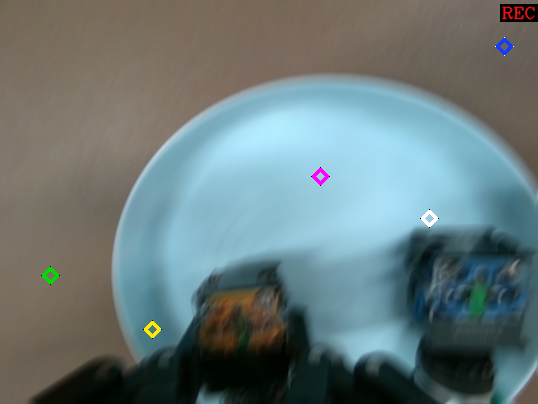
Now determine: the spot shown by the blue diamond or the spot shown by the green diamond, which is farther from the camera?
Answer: The spot shown by the green diamond is further away.
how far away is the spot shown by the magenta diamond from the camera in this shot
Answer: Close to 13.9 centimeters.
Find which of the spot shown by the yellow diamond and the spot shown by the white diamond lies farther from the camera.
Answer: The spot shown by the yellow diamond lies farther out.
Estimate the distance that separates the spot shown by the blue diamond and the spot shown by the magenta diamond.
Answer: My estimate is 8.2 centimeters.
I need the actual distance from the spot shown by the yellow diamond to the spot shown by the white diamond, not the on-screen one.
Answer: I get 14.0 centimeters.
